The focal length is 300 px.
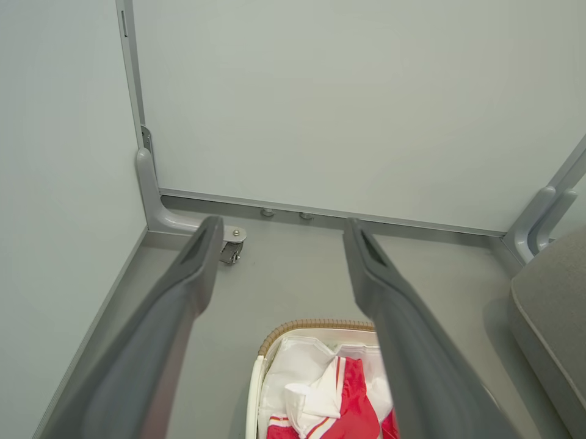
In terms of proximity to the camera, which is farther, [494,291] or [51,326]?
[494,291]

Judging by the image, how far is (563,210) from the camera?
0.772 metres

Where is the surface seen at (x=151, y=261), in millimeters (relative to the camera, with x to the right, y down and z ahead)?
(-312, 93, 641)

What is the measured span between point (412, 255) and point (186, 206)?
61.7 cm

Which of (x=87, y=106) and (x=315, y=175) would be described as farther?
(x=315, y=175)

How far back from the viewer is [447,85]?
0.573 metres

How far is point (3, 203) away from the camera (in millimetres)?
241

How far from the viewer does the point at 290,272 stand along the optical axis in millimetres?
688

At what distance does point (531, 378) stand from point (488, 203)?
0.395 metres

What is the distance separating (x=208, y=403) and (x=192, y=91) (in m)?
0.553

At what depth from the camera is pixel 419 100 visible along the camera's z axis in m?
0.591

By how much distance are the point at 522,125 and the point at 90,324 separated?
890 millimetres

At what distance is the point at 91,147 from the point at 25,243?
149 millimetres

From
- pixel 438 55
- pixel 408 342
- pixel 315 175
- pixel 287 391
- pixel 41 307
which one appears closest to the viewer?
pixel 408 342

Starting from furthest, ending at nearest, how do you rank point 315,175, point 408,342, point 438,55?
point 315,175, point 438,55, point 408,342

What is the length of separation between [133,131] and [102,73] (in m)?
0.126

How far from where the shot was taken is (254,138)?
629mm

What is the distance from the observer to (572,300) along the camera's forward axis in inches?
19.09

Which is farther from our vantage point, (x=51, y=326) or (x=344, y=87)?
(x=344, y=87)

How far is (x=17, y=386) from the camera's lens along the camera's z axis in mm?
286

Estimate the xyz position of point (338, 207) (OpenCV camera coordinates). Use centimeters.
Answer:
(11.6, -3.1, 75.8)

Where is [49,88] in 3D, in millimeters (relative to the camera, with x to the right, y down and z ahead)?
(-247, -133, 273)

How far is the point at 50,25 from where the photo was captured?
0.257 m
